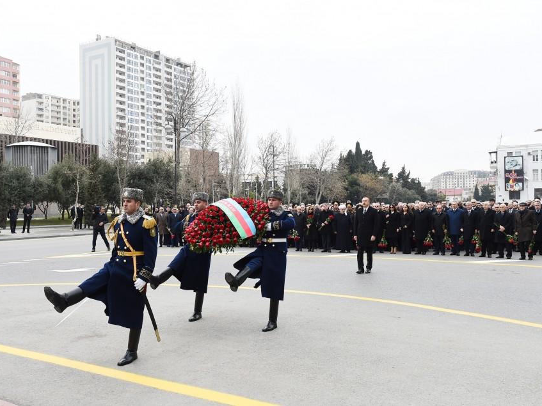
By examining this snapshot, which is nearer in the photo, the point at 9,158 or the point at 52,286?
the point at 52,286

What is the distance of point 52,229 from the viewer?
3869 centimetres

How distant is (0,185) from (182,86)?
14.8 metres

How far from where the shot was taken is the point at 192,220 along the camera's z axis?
7737mm

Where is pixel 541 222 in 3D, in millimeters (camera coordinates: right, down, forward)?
(9677, 711, 18198)

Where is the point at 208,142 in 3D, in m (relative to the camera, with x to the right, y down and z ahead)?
(-5.41, -5.29, 43.66)

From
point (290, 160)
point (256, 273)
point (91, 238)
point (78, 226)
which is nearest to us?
point (256, 273)

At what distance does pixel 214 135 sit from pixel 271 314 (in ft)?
123

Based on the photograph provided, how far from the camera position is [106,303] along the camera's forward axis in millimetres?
5553

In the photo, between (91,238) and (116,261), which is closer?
(116,261)

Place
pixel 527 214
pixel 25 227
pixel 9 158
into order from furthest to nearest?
pixel 9 158 → pixel 25 227 → pixel 527 214

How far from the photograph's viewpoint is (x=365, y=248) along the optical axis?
12640 mm

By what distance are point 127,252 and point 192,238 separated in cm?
128

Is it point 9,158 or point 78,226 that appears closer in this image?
point 78,226

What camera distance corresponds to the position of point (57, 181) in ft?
155

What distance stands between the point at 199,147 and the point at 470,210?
104ft

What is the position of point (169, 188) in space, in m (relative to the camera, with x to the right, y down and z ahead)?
(-10.87, -1.51, 53.84)

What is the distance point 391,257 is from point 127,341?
12.5m

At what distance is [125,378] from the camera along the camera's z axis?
479 cm

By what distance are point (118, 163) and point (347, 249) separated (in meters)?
31.9

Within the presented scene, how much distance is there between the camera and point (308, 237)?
67.3ft

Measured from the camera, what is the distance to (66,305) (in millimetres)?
5254

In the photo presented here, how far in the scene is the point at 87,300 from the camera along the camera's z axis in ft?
28.5
